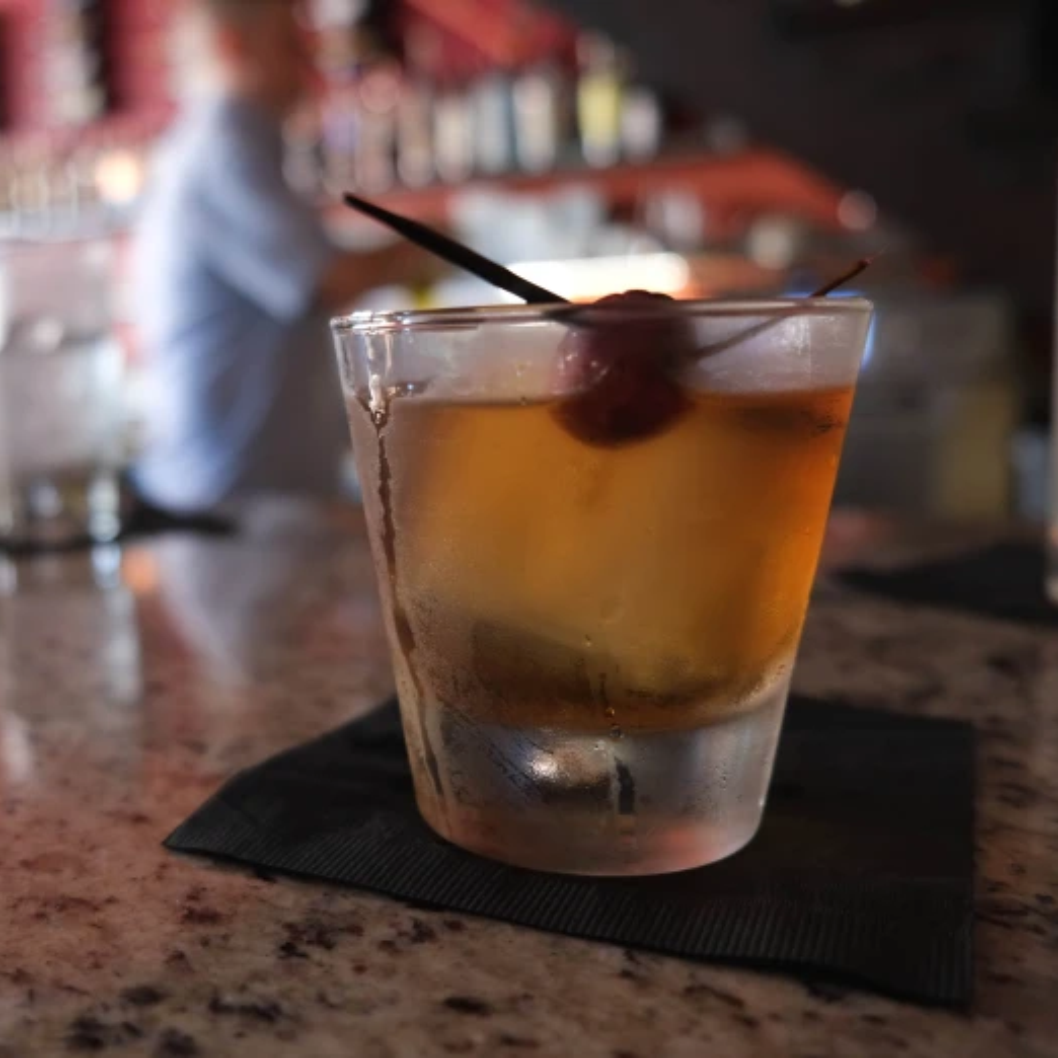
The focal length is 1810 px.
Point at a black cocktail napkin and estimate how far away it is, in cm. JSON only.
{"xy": [757, 904], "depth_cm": 29.9}
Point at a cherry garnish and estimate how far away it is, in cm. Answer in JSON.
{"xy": [625, 369], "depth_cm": 29.5}
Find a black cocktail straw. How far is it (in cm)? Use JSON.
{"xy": [457, 254], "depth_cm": 31.3}
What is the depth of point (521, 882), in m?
0.308
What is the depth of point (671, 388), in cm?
29.7
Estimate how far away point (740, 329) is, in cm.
29.5
